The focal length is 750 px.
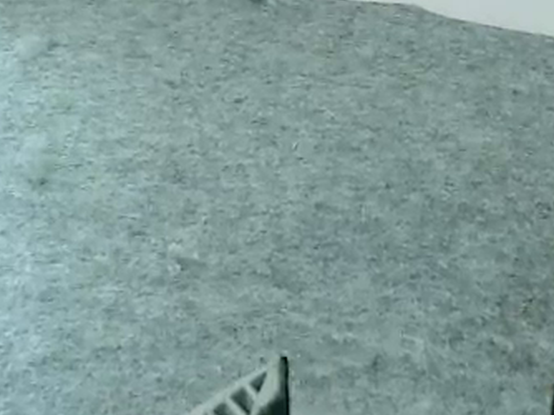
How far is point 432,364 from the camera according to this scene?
0.263 m

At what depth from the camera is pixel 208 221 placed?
325 millimetres

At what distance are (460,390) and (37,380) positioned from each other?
146 mm

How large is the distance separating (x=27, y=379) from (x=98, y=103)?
0.557ft

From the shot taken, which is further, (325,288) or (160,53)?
(160,53)

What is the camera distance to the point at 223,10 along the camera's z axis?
46.9cm

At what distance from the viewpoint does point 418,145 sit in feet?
1.197

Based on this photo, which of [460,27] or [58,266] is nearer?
[58,266]

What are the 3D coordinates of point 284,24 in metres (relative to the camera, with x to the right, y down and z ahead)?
(0.005, -0.109, 0.458)

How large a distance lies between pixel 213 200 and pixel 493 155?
0.449ft

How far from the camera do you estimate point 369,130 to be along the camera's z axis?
0.374m

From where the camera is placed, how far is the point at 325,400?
9.98 inches

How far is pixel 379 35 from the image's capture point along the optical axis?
0.445 m

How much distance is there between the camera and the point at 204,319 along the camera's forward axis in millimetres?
283

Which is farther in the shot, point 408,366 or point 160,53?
point 160,53

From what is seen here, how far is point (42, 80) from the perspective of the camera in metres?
0.411

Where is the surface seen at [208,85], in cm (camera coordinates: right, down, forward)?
(-3.6, -6.4, 40.7)

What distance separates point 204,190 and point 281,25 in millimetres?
156

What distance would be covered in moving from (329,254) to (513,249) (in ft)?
0.258

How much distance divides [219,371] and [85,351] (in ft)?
0.159

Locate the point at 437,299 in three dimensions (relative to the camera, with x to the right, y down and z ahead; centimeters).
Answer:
(6.3, 3.6, 28.8)
